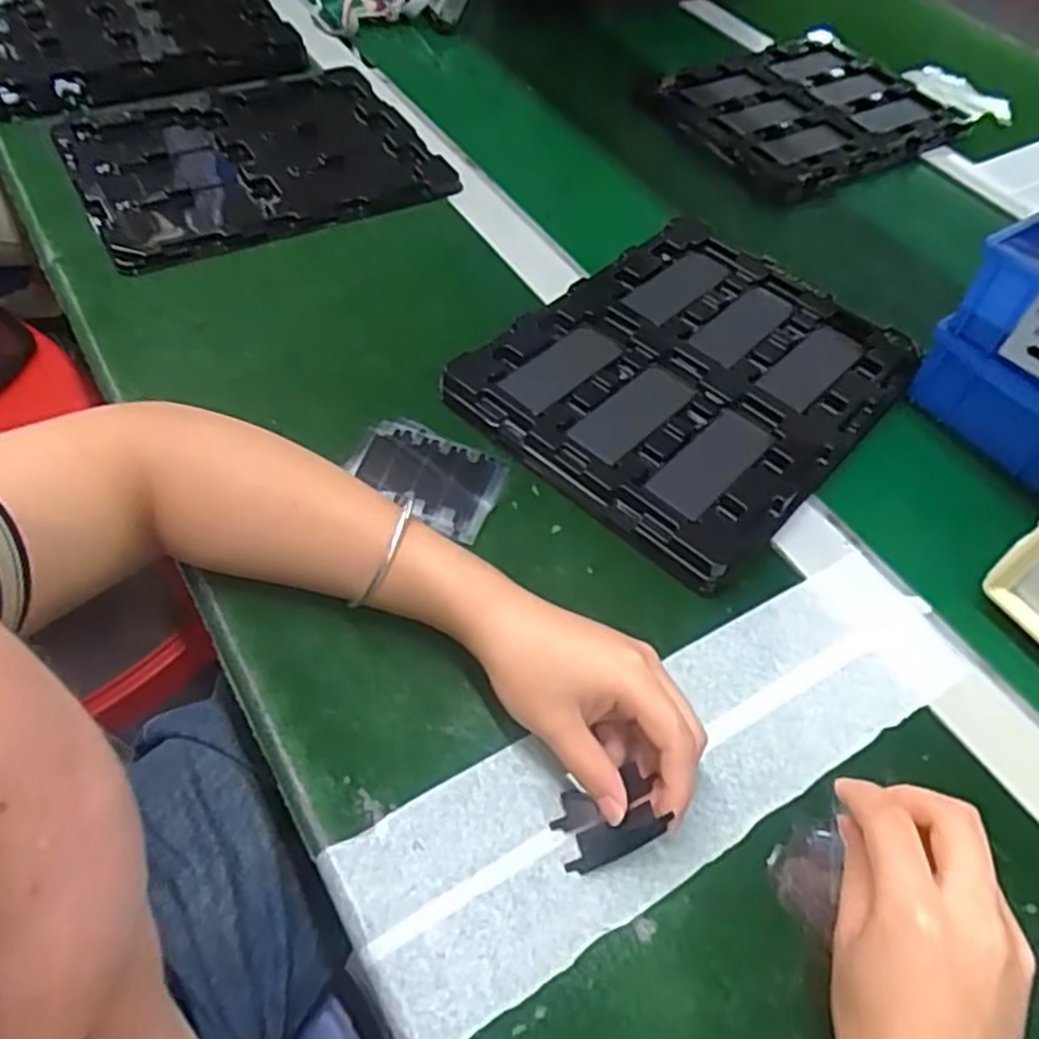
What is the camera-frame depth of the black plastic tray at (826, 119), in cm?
78.3
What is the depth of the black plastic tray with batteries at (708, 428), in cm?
52.4
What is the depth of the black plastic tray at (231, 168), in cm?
66.1
